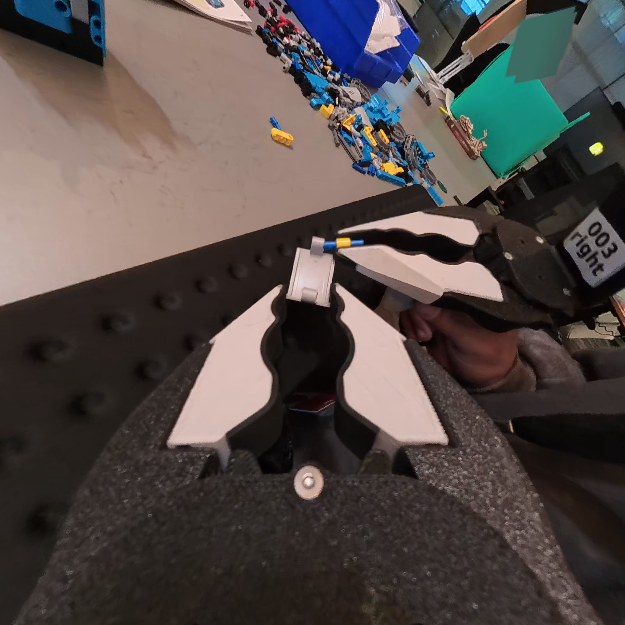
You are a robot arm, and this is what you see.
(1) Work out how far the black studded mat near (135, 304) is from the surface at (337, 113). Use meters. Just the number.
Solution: 0.398
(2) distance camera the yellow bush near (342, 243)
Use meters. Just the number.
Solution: 0.153
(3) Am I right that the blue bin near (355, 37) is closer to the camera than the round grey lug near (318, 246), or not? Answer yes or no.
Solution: No
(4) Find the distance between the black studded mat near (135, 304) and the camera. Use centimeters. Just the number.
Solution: 11.7
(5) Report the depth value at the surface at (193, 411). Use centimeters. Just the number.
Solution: 6.9
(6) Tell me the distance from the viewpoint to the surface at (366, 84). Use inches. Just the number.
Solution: 21.5
